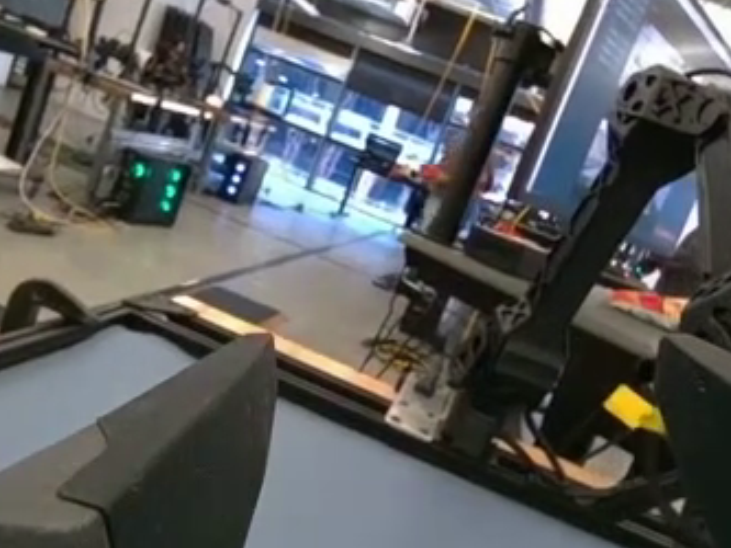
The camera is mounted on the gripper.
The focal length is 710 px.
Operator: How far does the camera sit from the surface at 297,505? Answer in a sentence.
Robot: The camera is separated from the surface at 297,505 by 52.7 centimeters.
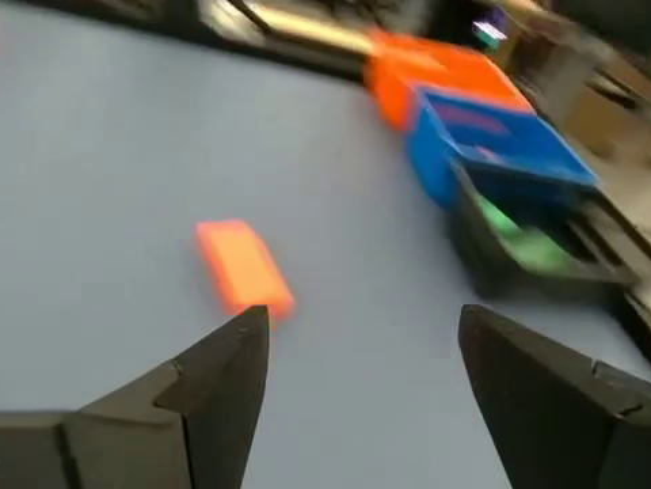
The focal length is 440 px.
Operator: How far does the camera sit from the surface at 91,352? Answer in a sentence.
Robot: The camera is separated from the surface at 91,352 by 19.5 centimeters.
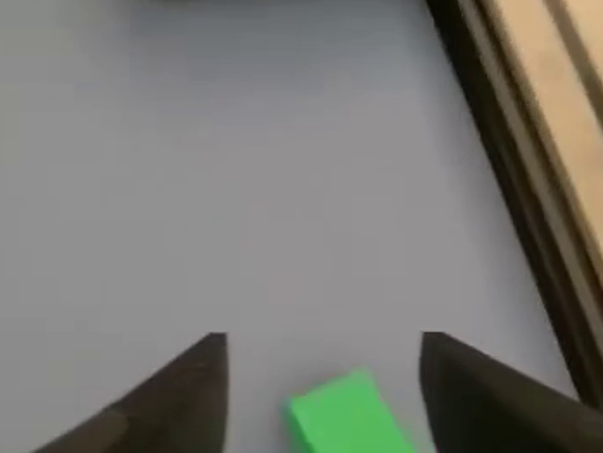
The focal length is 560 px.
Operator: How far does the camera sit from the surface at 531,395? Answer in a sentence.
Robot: The camera is separated from the surface at 531,395 by 7.7 centimeters.
